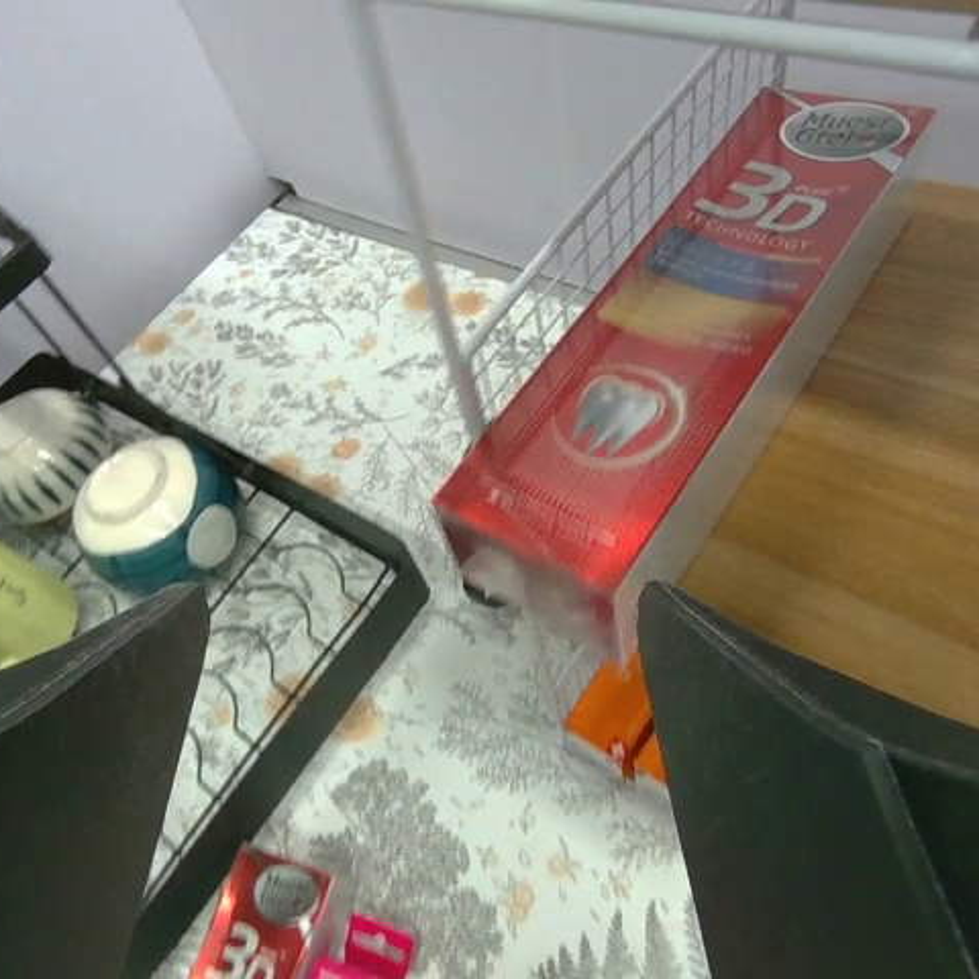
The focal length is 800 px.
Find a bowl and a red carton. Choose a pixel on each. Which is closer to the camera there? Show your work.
Bowl: pixel (33, 449), depth ≈ 59.1 cm
Red carton: pixel (596, 484), depth ≈ 20.0 cm
Compare the depths: 20.0 < 59.1
Closer: red carton
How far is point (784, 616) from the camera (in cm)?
20.8
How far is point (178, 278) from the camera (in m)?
0.798
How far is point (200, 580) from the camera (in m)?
0.543
